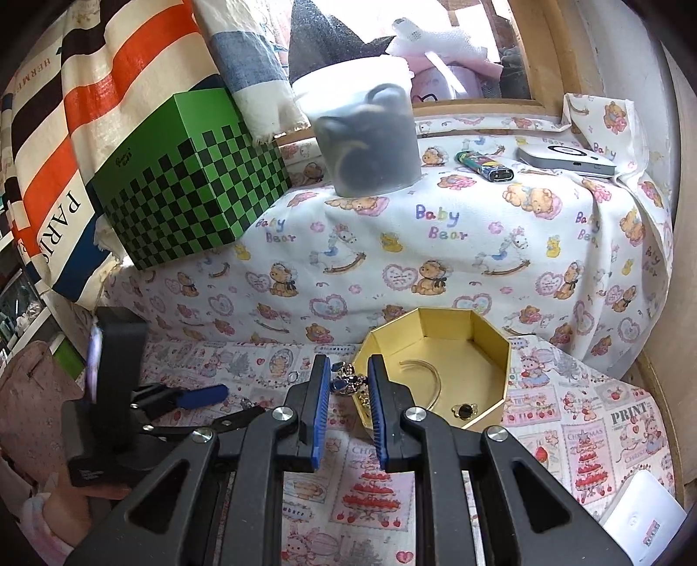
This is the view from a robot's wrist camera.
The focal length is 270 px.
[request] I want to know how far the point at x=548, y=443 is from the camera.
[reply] 135 millimeters.
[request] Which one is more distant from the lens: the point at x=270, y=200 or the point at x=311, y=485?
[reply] The point at x=270, y=200.
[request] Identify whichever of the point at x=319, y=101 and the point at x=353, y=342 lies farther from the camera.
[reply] The point at x=353, y=342.
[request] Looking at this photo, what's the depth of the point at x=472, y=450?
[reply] 64 millimeters.
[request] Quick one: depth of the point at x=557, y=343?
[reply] 221 millimeters.
